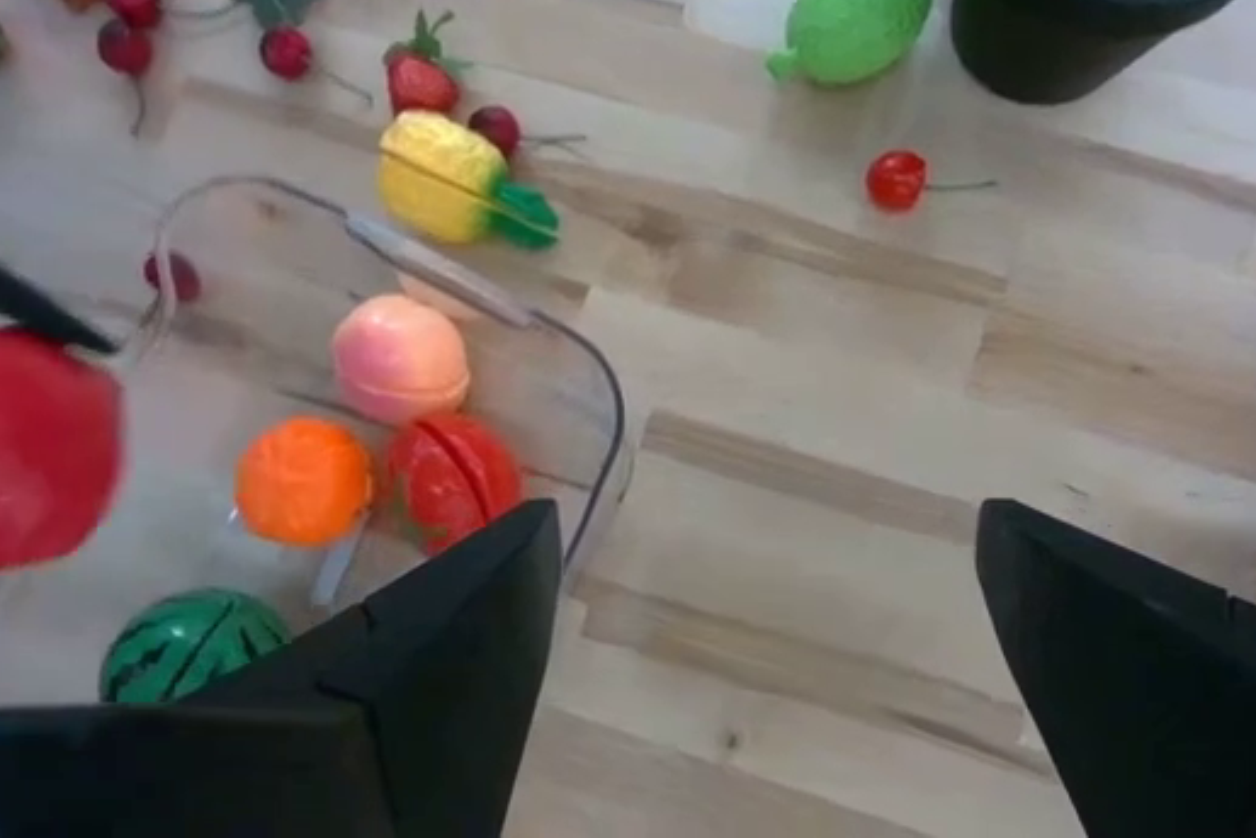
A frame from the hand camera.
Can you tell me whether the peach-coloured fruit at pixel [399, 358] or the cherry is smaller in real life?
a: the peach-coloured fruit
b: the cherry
b
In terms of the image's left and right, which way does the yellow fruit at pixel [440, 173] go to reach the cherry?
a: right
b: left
a
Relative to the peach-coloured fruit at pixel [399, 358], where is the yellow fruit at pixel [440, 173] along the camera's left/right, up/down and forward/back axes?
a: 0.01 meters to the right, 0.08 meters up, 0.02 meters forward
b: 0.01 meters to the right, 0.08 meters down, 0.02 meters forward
a
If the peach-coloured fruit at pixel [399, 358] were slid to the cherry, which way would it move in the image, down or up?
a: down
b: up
b
